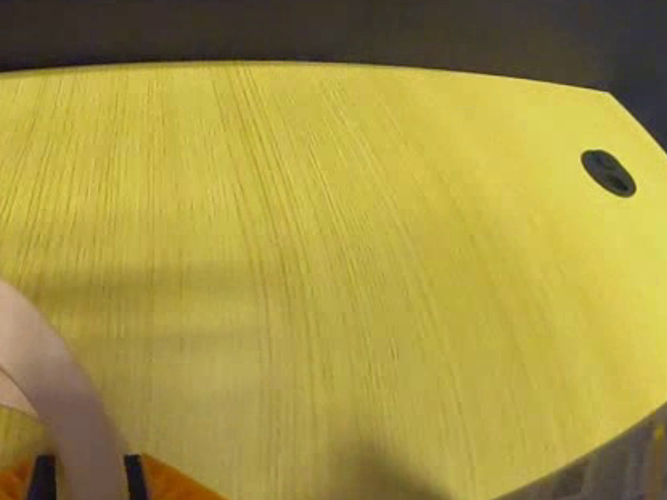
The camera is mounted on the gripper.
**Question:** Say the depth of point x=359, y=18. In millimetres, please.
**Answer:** Estimated at 310 millimetres.

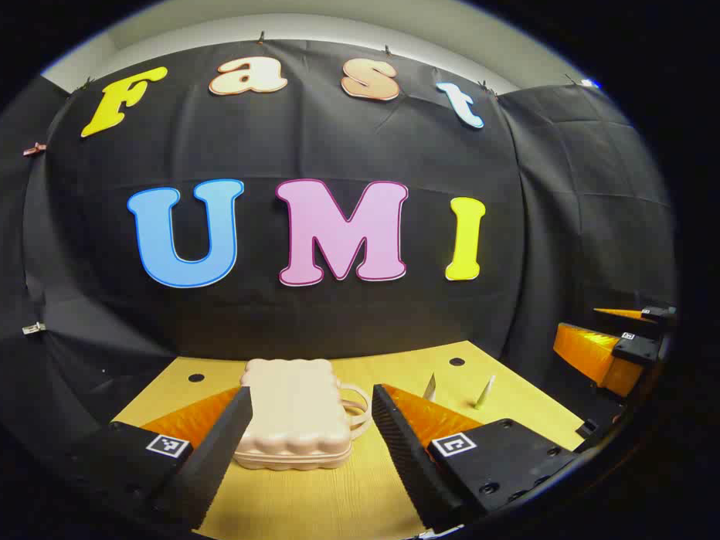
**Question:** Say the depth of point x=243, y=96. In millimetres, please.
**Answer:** Estimated at 475 millimetres.

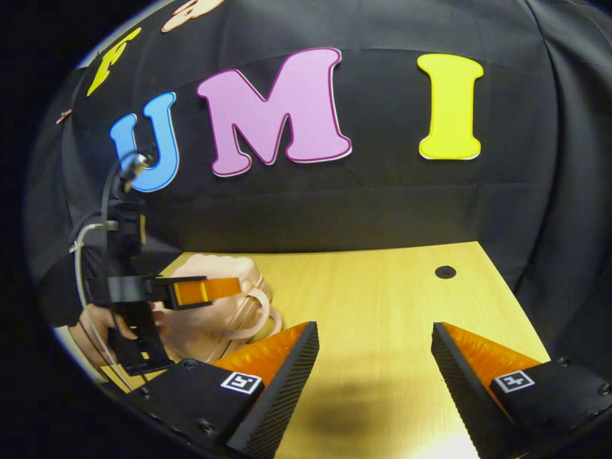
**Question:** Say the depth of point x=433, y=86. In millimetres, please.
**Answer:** Estimated at 375 millimetres.

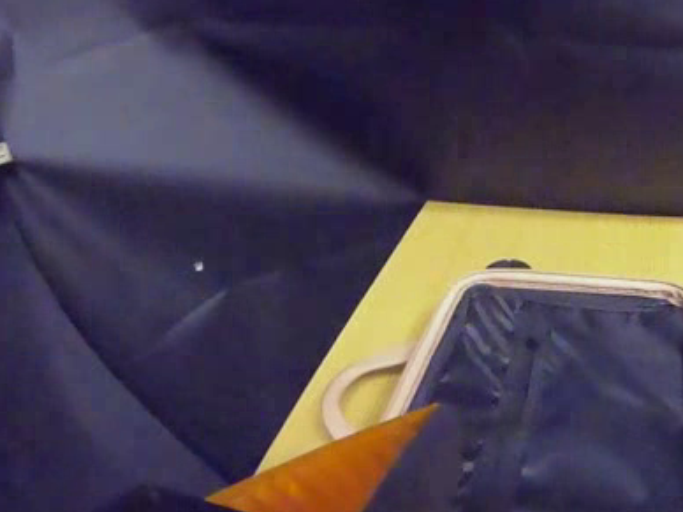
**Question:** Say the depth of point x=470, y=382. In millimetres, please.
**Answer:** Estimated at 445 millimetres.

